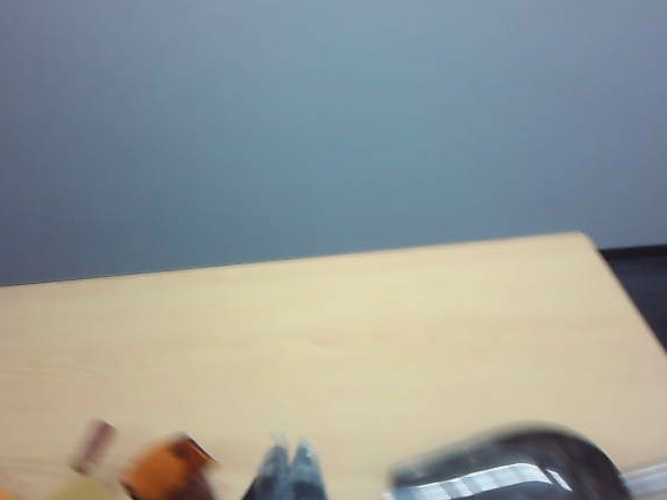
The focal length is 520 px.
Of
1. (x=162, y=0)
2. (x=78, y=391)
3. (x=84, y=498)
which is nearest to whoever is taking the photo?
(x=84, y=498)

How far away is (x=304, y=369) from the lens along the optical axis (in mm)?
569

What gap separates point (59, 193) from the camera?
2.045m

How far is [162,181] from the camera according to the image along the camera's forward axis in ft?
6.380

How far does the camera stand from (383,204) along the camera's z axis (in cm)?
190.2

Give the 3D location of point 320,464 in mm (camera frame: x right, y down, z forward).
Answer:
(-11, 188, 458)

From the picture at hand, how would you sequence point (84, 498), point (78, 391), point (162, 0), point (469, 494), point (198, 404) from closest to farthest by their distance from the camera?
point (469, 494)
point (84, 498)
point (198, 404)
point (78, 391)
point (162, 0)

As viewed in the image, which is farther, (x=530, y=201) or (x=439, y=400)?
(x=530, y=201)

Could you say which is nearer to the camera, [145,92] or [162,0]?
[162,0]

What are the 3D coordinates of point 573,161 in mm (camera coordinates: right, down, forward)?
(807, -298, 1756)

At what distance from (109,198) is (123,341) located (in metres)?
1.501

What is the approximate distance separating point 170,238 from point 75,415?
1568mm

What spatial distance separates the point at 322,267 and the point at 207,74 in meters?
1.202

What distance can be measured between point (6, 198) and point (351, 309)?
1.984m

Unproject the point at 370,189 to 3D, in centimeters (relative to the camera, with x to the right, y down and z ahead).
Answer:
(13.4, -21.9, 187.4)

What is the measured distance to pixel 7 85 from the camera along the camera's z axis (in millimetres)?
1840

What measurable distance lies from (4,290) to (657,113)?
1815 millimetres

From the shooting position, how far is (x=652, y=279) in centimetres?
189.1

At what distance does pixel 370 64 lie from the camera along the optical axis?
164.7 cm

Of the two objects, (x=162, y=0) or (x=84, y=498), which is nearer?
(x=84, y=498)

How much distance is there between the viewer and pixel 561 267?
65.5 cm

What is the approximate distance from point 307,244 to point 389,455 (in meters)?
1.586

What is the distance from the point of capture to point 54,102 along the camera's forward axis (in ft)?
6.065
